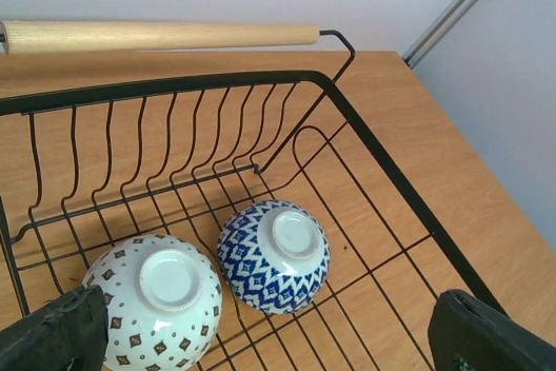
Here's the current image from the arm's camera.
Is the blue-and-white bowl at <272, 247> narrow enough to fit in a gripper that opens to 6.6 inches? Answer in JSON.
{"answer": true}
Answer right or left: where is the blue-and-white bowl at <272, 247> relative to the speckled bowl at <161, 289> in the photo? Answer in JSON.
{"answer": "right"}
